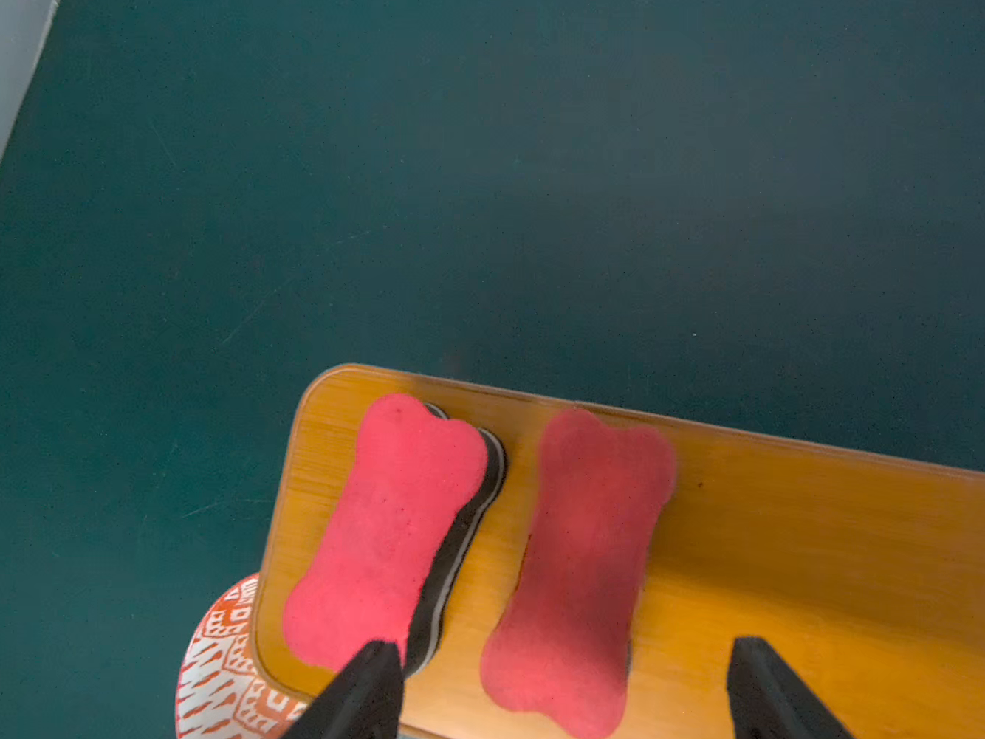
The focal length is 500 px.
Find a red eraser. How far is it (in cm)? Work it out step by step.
Position in the image: (554, 666)
Edges: (523, 560), (640, 590)
Apparent span = √((640 - 523)² + (590 - 560)²) = 121 px
True span ≈ 2.9 cm
Depth = focal length × true span / apparent span = 500 × 2.9 / 121 = 12.0 cm
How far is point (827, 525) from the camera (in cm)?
13.3
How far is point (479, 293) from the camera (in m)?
0.318
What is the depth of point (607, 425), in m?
0.127
